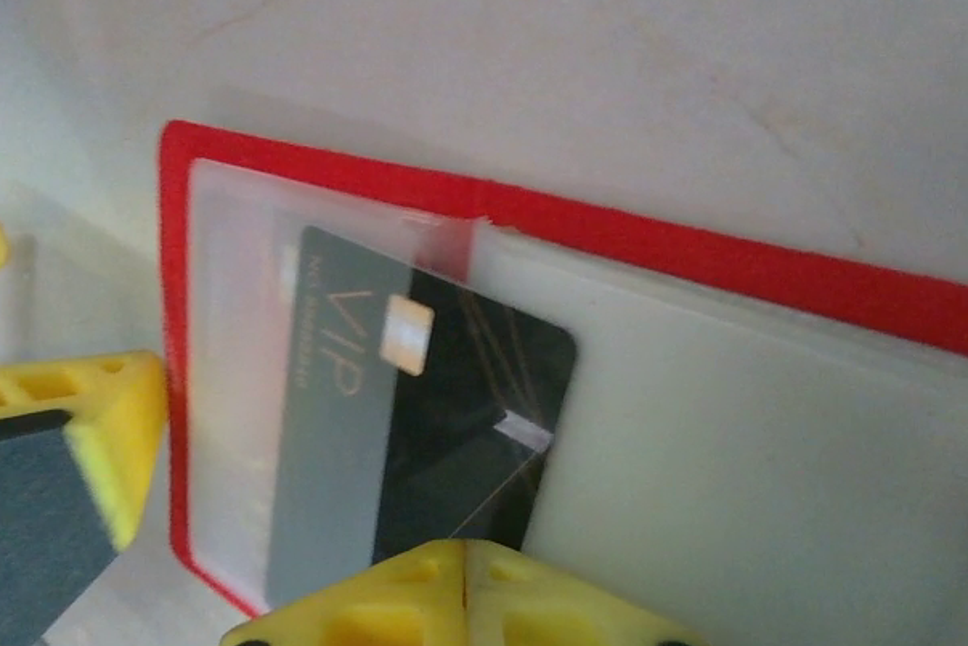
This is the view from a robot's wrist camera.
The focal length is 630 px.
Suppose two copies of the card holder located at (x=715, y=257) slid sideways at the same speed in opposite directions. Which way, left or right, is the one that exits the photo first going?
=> right
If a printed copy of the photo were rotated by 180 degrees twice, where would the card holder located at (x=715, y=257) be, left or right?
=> right
